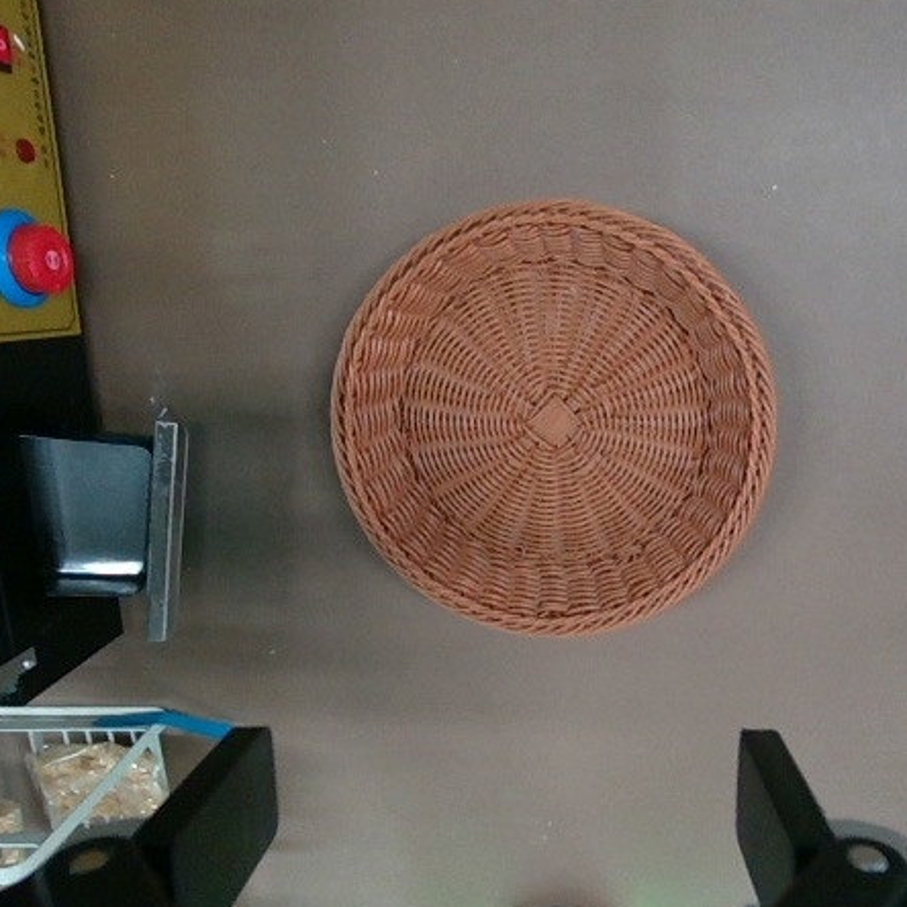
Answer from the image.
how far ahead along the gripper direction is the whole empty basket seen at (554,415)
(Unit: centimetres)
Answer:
41 cm
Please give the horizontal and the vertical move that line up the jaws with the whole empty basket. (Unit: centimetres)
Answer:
right: 0 cm, then up: 4 cm
